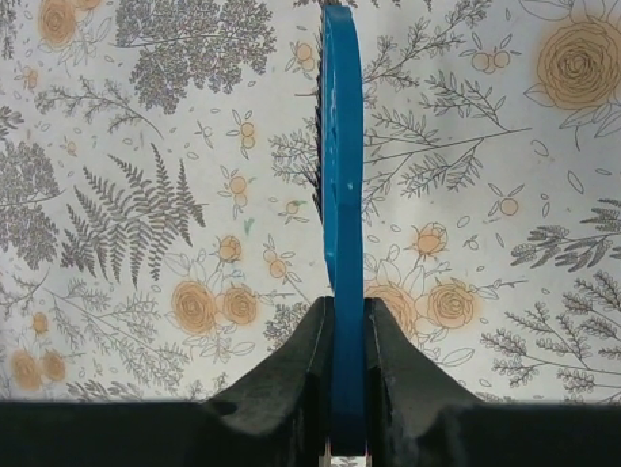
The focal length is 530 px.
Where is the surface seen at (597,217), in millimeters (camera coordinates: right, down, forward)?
(144, -8, 255)

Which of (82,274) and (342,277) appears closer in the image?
(342,277)

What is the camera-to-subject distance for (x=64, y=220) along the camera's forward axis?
44.0 centimetres

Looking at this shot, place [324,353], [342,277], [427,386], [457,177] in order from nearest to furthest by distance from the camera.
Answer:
[427,386] < [324,353] < [342,277] < [457,177]

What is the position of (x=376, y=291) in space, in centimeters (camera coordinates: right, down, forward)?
(4.0, 3.5, 31.9)

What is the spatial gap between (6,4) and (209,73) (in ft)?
0.672

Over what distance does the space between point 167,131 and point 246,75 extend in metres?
0.074

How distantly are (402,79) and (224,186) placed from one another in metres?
0.138

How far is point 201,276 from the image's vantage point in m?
0.382

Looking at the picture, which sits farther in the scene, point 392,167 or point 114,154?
point 114,154

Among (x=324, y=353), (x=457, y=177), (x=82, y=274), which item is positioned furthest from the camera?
(x=82, y=274)

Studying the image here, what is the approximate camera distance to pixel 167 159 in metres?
0.380

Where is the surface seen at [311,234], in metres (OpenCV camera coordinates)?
(0.001, 0.001, 0.334)

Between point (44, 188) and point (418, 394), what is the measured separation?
1.434ft

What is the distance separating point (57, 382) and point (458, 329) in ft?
1.187

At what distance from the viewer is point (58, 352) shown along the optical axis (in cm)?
46.9

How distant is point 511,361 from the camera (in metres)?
0.285

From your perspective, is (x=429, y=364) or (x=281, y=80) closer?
(x=429, y=364)

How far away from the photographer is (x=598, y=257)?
0.844 ft

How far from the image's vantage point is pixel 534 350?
27.9 cm

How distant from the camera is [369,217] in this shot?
0.314 m

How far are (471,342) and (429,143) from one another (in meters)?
0.115

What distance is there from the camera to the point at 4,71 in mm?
448
